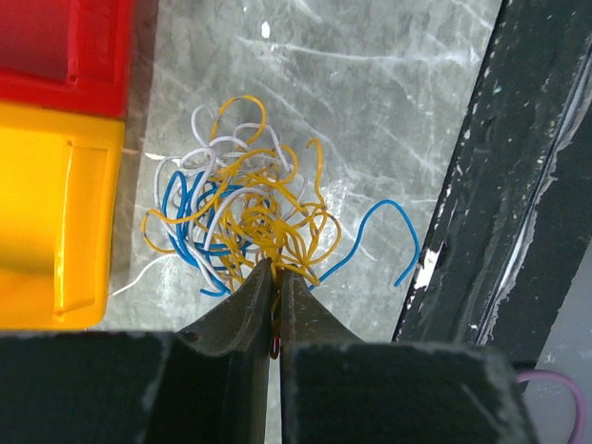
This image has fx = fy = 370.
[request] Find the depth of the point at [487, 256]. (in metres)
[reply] 0.265
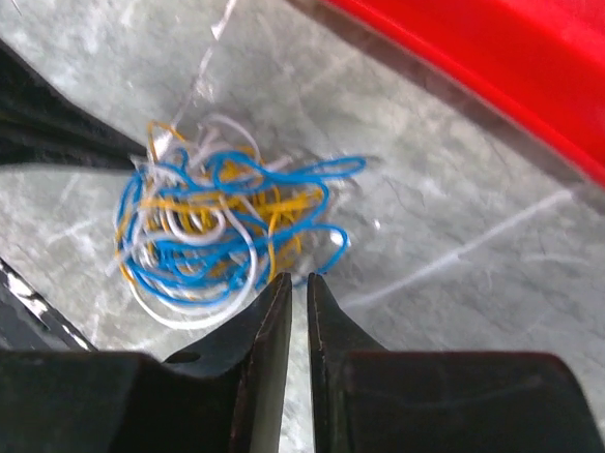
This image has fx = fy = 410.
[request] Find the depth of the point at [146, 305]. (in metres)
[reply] 0.198
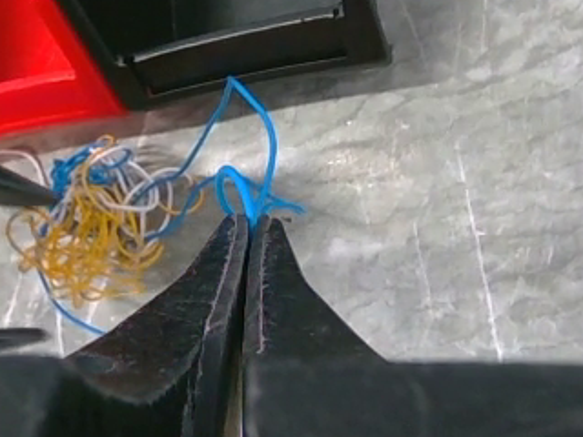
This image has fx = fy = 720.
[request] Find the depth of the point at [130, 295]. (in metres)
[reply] 0.343
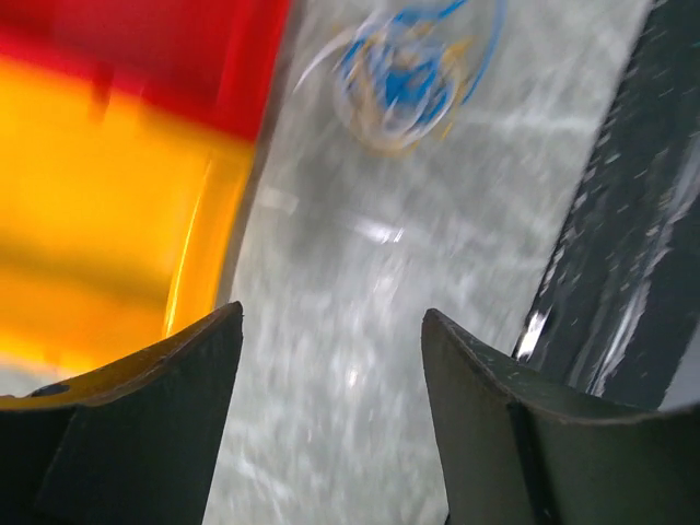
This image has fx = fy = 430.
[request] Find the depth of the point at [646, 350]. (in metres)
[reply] 0.296
